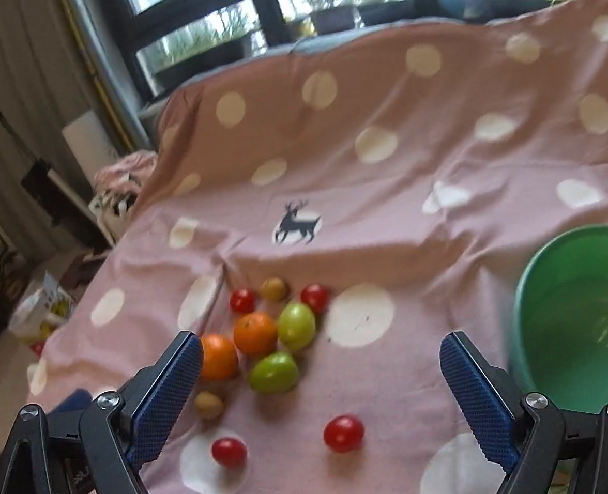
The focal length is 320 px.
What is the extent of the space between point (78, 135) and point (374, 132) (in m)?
1.021

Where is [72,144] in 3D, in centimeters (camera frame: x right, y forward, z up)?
(-84.5, 88.7, 36.6)

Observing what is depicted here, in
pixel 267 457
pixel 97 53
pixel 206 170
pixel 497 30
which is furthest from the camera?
pixel 97 53

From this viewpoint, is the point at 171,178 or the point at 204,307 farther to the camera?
the point at 171,178

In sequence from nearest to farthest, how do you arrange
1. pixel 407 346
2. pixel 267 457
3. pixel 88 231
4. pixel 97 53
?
pixel 267 457, pixel 407 346, pixel 97 53, pixel 88 231

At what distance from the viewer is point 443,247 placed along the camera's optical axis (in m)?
0.281

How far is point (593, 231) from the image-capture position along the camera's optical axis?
175 mm

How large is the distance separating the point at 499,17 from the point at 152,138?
146.0cm

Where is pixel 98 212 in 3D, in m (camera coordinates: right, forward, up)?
(-0.518, 0.680, 0.086)

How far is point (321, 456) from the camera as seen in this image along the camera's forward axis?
201 millimetres

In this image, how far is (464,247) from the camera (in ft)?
0.884

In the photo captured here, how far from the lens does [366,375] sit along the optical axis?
243 mm

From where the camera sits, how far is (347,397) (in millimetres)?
234

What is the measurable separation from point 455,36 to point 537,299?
0.492 meters

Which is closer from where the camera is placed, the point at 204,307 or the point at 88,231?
the point at 204,307

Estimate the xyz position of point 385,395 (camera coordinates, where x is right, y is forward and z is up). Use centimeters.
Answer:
(6.2, 22.3, -11.5)

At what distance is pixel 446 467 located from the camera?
160mm

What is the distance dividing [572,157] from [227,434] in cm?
55.5

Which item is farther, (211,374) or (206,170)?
(206,170)

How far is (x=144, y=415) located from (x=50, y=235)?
7.039ft

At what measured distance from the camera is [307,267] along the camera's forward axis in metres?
0.331

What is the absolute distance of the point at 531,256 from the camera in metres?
0.243

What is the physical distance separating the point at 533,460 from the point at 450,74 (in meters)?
0.560
